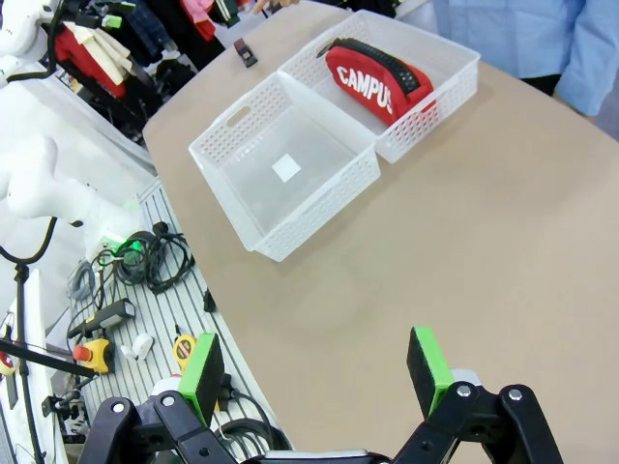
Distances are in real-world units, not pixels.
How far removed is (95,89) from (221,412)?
1.851 meters

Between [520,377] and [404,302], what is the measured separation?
0.537ft

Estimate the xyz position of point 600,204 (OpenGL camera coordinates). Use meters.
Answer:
(0.363, 0.043, -0.331)

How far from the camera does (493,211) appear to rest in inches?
15.60

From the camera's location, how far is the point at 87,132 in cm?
164.0

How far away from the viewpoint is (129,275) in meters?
0.812

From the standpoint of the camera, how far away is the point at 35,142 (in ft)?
2.124

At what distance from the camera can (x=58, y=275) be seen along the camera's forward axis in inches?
73.45

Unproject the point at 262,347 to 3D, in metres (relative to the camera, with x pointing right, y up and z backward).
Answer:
(-0.063, -0.146, -0.455)

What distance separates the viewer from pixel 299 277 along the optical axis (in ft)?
1.562

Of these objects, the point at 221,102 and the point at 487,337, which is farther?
the point at 221,102

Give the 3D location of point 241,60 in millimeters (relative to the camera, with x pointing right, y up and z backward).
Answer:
(-177, 463, -823)

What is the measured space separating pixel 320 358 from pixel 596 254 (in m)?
0.361

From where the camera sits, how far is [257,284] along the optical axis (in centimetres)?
50.1

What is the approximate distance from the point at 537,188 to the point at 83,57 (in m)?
1.900

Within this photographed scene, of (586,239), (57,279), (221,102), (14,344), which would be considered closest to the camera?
(586,239)

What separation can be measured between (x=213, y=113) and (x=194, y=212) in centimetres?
26.9

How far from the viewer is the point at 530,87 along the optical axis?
0.439 metres

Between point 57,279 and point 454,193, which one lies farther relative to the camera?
point 57,279

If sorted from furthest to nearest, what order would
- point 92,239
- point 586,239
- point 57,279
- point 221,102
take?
1. point 57,279
2. point 92,239
3. point 221,102
4. point 586,239

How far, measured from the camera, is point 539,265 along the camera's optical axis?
1.131 ft

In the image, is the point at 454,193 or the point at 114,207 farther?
the point at 114,207

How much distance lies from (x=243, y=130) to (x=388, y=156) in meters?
0.293
